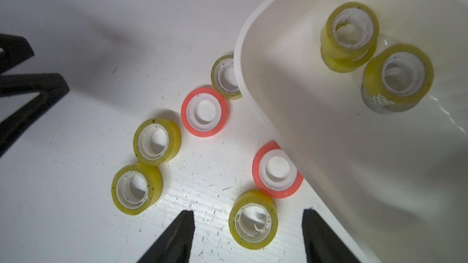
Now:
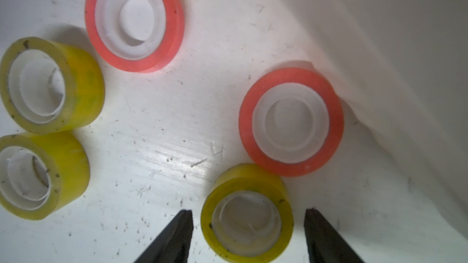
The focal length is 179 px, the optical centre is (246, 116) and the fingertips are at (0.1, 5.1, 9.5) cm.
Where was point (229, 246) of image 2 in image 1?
[242, 237]
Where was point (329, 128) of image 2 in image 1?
[297, 173]
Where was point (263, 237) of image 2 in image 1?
[261, 232]
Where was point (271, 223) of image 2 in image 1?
[266, 224]
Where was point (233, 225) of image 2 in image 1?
[245, 224]
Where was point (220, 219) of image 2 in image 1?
[239, 220]
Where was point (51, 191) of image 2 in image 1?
[147, 198]
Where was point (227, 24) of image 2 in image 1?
[249, 117]
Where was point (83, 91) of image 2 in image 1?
[175, 144]
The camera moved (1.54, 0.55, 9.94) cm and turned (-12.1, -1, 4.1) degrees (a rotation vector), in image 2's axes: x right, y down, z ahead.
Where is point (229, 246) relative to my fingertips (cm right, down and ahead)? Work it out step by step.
Match in image 1: (242, 237)
Lens distortion: small
With the camera's turn undone = (242, 237) rotated by (12.1, 1, -4.1) degrees = (252, 188)
Disparity in y = 188 - 246 = -58 px
Pixels from centre = 188 - 116 = 72 px
Depth = (focal length * move down - pixels from centre * move ahead) / disparity = (179 * 0.55 - 72 * 9.94) / (-58) = (98.45 - 715.68) / (-58) = -617.23 / (-58) = 10.6 cm
Right of the camera ≈ -1.0 cm
Down from the camera ≈ 7.2 cm
From the fingertips = (right, down, depth) - fingertips = (-1.0, 7.2, 10.6) - (0.1, 5.1, 9.5) = (-1.1, 2.1, 1.1) cm
If I closed now, would that point be between the fingertips? no
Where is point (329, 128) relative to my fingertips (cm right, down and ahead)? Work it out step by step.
Match in image 1: (297, 173)
Lens distortion: small
With the camera's turn undone = (297, 173) rotated by (12.1, 1, -4.1) degrees = (301, 130)
Disparity in x = 301 - 329 = -28 px
Pixels from centre = 301 - 246 = 55 px
Depth = (focal length * move right - pixels from centre * move ahead) / disparity = (179 * 1.54 - 55 * 9.94) / (-28) = (275.66 - 546.7) / (-28) = -271.04 / (-28) = 9.7 cm
Right of the camera = (x - centre x) * depth / focal length = (329 - 246) * 9.7 / 179 = 4.5 cm
Down from the camera = (y - centre y) * depth / focal length = (128 - 116) * 9.7 / 179 = 0.7 cm
From the fingertips = (right, down, depth) - fingertips = (4.5, 0.7, 9.7) - (0.1, 5.1, 9.5) = (4.4, -4.4, 0.2) cm
If I closed now, would that point be between the fingertips? no
